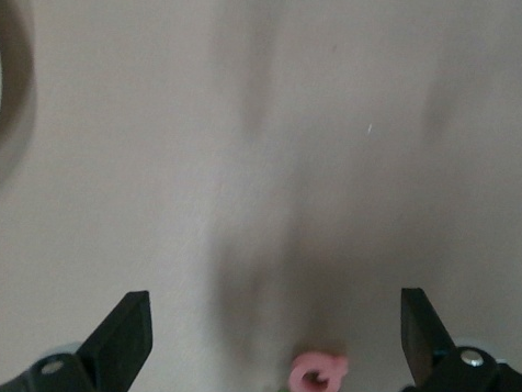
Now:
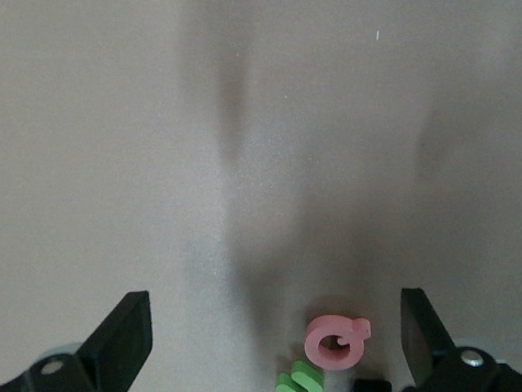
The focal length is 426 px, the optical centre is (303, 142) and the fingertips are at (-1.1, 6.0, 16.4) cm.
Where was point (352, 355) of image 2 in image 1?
[331, 389]
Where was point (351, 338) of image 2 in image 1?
[331, 373]
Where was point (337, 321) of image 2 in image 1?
[319, 357]
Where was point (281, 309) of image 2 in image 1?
[268, 338]
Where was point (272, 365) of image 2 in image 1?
out of view
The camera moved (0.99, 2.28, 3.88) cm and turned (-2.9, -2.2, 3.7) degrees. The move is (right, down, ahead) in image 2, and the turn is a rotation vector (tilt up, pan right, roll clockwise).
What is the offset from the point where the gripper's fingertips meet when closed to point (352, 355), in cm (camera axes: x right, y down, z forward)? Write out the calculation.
Match in image 1: (331, 389)
Lens distortion: small
Corrected for the turn = (331, 389) rotated by (2.9, 2.2, -3.7) degrees = (361, 359)
Disparity in x = 361 - 352 = 9 px, too small to triangulate
Depth ≈ 24.2 cm
Right of the camera = (x - centre x) · depth / focal length = (352 - 303) · 24.2 / 426 = 2.8 cm
Down from the camera = (y - centre y) · depth / focal length = (355 - 142) · 24.2 / 426 = 12.1 cm
From the fingertips = (right, down, depth) - fingertips = (2.8, 12.1, 24.2) - (-1.1, 6.0, 16.4) = (3.9, 6.1, 7.8) cm
Between the fingers? no
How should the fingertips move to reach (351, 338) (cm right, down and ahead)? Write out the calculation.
Match in image 1: (331, 373)
Lens distortion: small
Corrected for the turn = (331, 373) rotated by (2.9, 2.2, -3.7) degrees = (360, 344)
Disparity in x = 360 - 351 = 9 px, too small to triangulate
Depth ≈ 23.6 cm
Right of the camera = (x - centre x) · depth / focal length = (351 - 303) · 23.6 / 426 = 2.7 cm
Down from the camera = (y - centre y) · depth / focal length = (338 - 142) · 23.6 / 426 = 10.9 cm
From the fingertips = (right, down, depth) - fingertips = (2.7, 10.9, 23.6) - (-1.1, 6.0, 16.4) = (3.8, 4.9, 7.2) cm
Between the fingers? no
